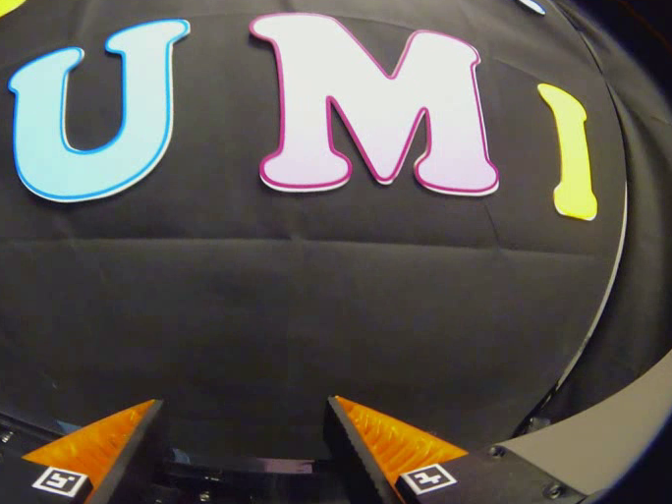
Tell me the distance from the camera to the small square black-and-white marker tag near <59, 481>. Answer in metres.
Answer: 0.038
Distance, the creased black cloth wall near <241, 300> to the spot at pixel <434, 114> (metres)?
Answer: 0.420
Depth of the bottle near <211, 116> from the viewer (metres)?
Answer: can't see any bottle
